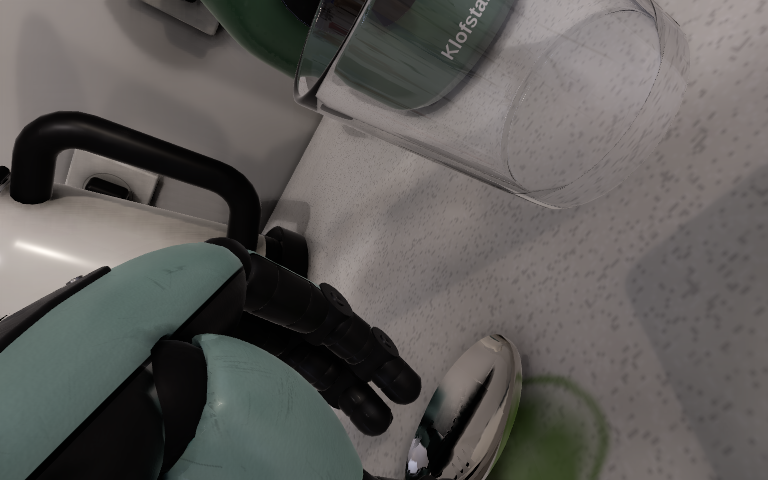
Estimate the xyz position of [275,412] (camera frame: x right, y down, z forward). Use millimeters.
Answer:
(-16, 26, 76)

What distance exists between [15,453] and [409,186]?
24.8cm

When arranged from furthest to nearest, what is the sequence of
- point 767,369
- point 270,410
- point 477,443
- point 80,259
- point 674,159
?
1. point 80,259
2. point 477,443
3. point 674,159
4. point 767,369
5. point 270,410

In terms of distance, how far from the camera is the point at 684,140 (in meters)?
0.139

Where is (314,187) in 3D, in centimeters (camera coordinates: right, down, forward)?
(-6.4, -4.9, 47.7)

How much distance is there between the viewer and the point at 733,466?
10.2 centimetres

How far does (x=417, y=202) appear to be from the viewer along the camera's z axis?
272 mm

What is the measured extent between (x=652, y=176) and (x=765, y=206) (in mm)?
33

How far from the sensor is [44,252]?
1.081 feet

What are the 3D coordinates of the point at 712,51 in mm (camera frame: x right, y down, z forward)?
(90, -52, 141)

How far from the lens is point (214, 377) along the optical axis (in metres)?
0.074

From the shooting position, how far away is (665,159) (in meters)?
0.142

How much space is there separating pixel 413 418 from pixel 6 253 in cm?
28.1

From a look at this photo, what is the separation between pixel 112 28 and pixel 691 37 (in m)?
0.493

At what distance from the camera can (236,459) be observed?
72 mm

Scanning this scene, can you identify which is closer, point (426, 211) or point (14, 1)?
point (426, 211)

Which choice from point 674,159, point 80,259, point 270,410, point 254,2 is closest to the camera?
point 270,410

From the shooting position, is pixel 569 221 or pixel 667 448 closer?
pixel 667 448

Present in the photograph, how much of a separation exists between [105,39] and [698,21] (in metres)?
0.500

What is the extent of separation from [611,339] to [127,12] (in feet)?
1.656

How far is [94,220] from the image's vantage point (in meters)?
0.353

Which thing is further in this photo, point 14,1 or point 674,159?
point 14,1

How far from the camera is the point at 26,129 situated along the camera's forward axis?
1.040ft
